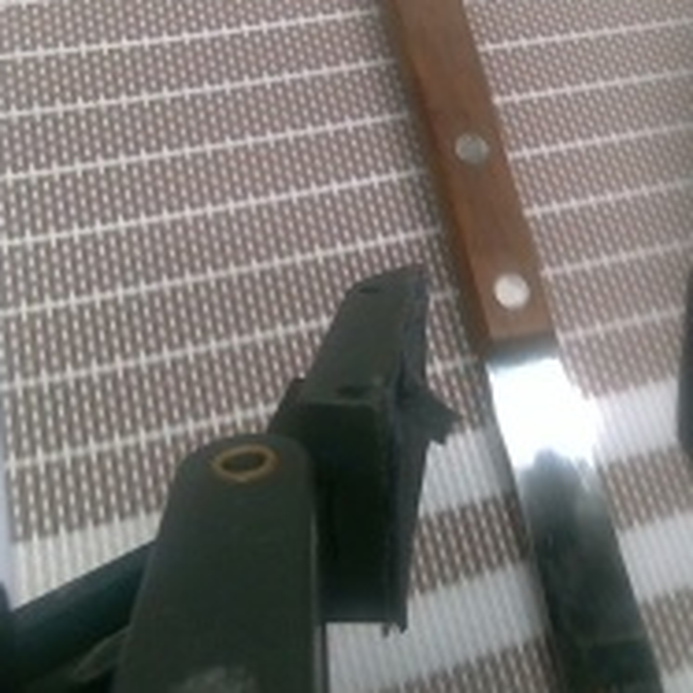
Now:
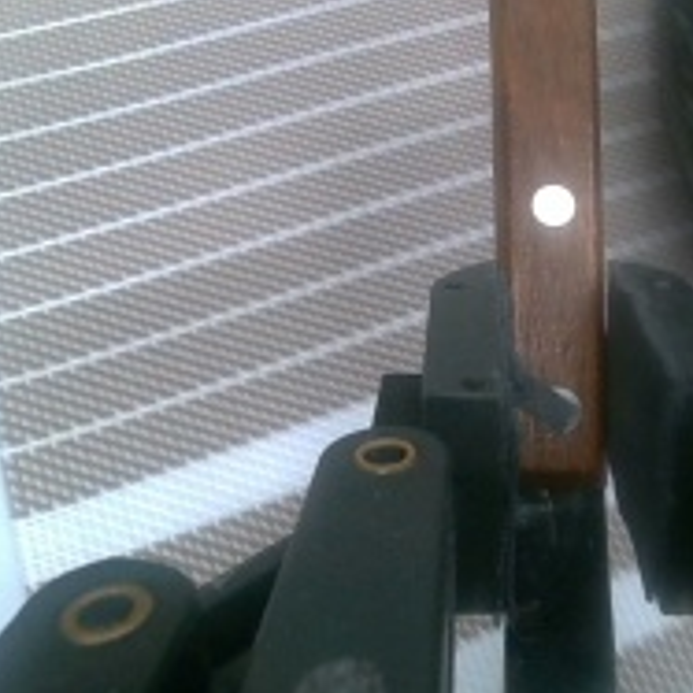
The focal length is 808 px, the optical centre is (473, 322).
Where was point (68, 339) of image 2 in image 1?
[94, 342]
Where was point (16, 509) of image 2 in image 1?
[17, 533]
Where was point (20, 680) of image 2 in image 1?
on the gripper
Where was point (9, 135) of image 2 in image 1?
[50, 108]
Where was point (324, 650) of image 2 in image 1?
on the gripper
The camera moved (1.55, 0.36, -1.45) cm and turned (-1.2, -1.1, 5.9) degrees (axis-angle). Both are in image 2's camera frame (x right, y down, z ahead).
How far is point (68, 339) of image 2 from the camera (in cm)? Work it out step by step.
Match in image 1: (94, 342)
Lens distortion: small
Corrected for the turn = (94, 342) rotated by (1.2, 1.1, -5.9) degrees = (116, 363)
Parallax in x = 116 - 68 = 48 px
Pixels from centre = 116 - 473 = -357 px
Depth = (focal length * move right - pixels from centre * move ahead) / parallax = (808 * 1.55 - (-357) * (-1.45)) / 48 = (1252.4 - 517.65) / 48 = 734.75 / 48 = 15.3 cm
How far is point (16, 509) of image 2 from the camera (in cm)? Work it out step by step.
Match in image 1: (17, 533)
Lens distortion: small
Corrected for the turn = (17, 533) rotated by (1.2, 1.1, -5.9) degrees = (62, 557)
Parallax in y = 557 - 509 = 48 px
Pixels from centre = 557 - 322 = 235 px
Depth = (focal length * move down - pixels from centre * move ahead) / parallax = (808 * 0.36 - 235 * (-1.45)) / 48 = (290.88 - (-340.75)) / 48 = 631.63 / 48 = 13.2 cm
